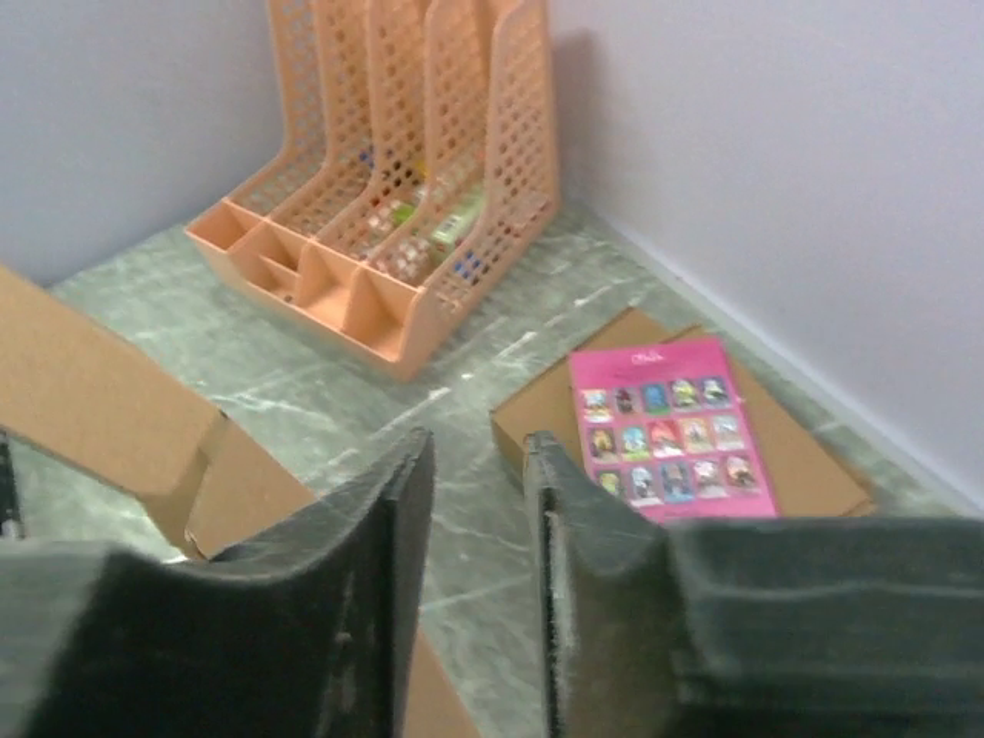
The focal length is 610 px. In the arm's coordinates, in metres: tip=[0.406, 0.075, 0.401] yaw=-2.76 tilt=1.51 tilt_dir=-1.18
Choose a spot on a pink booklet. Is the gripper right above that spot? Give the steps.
Pink booklet: at (669, 423)
Going straight down, the gripper lands at: (563, 684)
Gap right in the picture ≈ 0.097 m
Gap up in the picture ≈ 0.168 m
Picture right, in the arm's axes = (cos(yaw), sin(yaw)) = (cos(-2.76), sin(-2.76)) = (-0.928, -0.372)
Picture up, in the arm's axes = (-sin(yaw), cos(yaw)) = (0.372, -0.928)
Move = gap right · picture right + gap up · picture up = 0.097 · (-0.928, -0.372) + 0.168 · (0.372, -0.928) = (-0.028, -0.192) m
Goal = tip + move = (0.406, 0.075) + (-0.028, -0.192) = (0.378, -0.117) m
Distance to move = √((-0.028)² + (-0.192)²) = 0.194 m
Lined up (within 0.02 m)? 0.194 ≥ 0.02, so no
